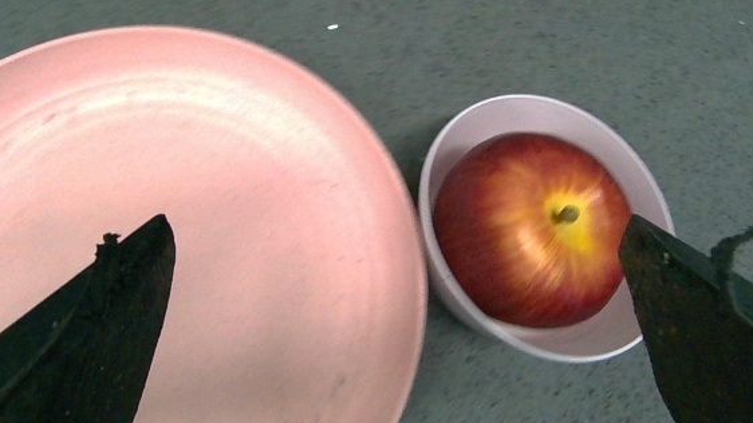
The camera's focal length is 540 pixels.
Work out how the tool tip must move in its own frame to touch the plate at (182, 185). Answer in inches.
Left: 3.2 in, down: 2.9 in, forward: 4.7 in
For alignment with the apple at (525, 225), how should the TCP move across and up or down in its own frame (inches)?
Right: 2.3 in, down: 2.5 in
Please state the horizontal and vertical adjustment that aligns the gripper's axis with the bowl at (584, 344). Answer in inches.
Right: 3.4 in, down: 4.4 in
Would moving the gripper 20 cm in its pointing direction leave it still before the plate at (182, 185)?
No
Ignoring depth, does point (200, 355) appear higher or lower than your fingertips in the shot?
Lower
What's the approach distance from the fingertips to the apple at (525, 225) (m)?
0.079 m
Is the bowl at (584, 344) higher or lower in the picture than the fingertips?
Lower
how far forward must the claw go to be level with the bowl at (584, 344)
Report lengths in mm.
64 mm
